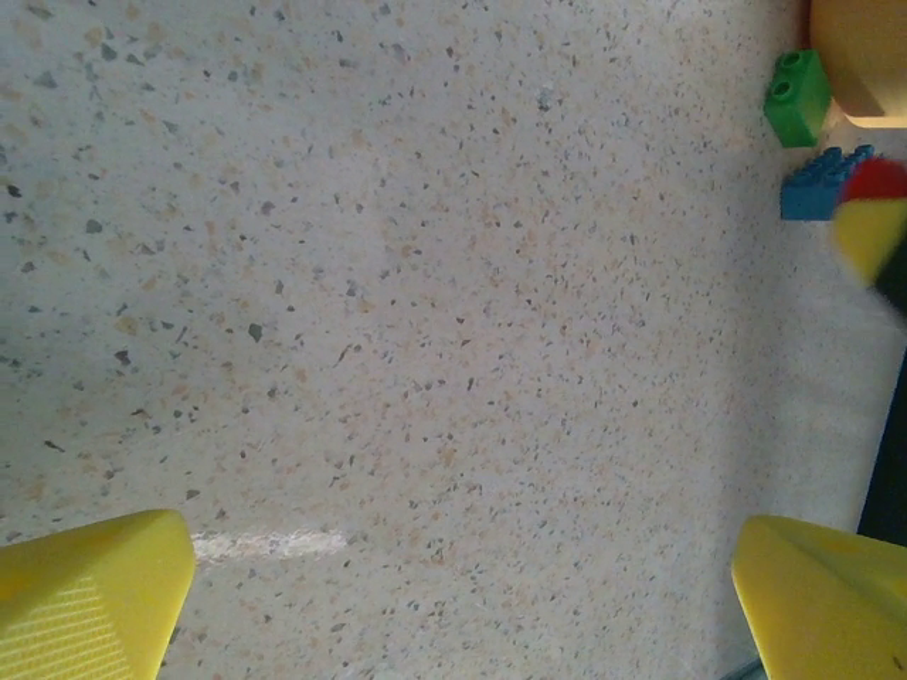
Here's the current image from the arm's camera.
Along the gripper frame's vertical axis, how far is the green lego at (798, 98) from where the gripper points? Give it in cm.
Up by 5.6 centimetres.
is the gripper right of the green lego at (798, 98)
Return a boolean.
False
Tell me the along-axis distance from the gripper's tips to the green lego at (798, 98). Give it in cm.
Approximately 22.8 centimetres.
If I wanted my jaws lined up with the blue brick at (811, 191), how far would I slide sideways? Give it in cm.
Right by 19.0 centimetres.
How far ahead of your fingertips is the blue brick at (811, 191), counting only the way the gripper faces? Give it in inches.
Approximately 9.4 inches.
